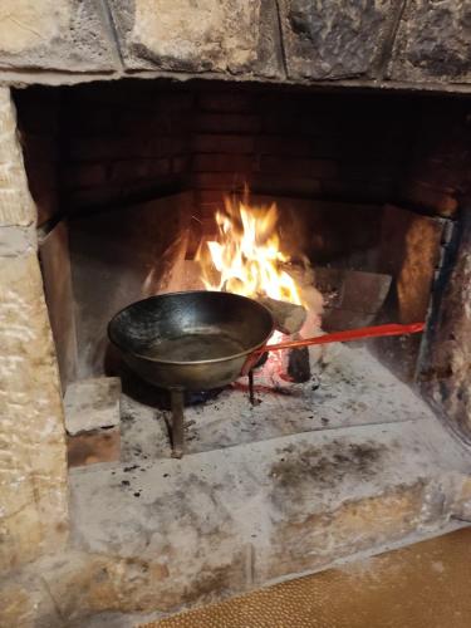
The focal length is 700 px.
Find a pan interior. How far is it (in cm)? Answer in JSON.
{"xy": [191, 327], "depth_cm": 136.4}
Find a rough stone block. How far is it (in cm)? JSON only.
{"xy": [92, 405], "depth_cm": 115.9}
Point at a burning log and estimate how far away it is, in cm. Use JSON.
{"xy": [285, 314], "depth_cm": 142.9}
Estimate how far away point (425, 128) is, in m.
1.344
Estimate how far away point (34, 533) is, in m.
1.035
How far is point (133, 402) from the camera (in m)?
1.317
